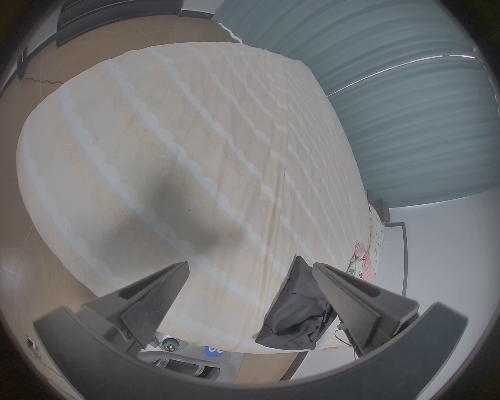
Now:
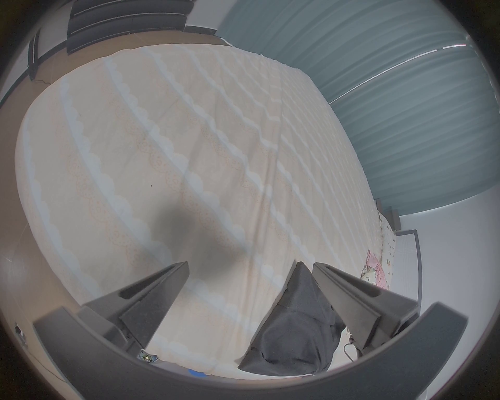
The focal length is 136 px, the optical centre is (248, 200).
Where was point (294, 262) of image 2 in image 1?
[295, 256]
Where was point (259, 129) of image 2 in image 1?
[269, 141]
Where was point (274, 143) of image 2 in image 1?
[281, 155]
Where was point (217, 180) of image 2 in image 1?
[239, 198]
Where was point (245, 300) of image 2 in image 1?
[262, 289]
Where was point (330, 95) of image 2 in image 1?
[327, 88]
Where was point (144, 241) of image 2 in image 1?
[190, 256]
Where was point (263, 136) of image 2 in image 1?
[273, 149]
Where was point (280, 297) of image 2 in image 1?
[285, 285]
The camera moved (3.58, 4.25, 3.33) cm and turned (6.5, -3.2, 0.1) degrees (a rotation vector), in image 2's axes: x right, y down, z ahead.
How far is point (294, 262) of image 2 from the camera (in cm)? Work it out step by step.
Same point in image 1: (295, 256)
Lens distortion: too large to triangulate
Depth ≈ 20.6 cm
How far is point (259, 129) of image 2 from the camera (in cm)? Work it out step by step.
Same point in image 1: (269, 141)
Lens distortion: too large to triangulate
Depth ≈ 22.7 cm
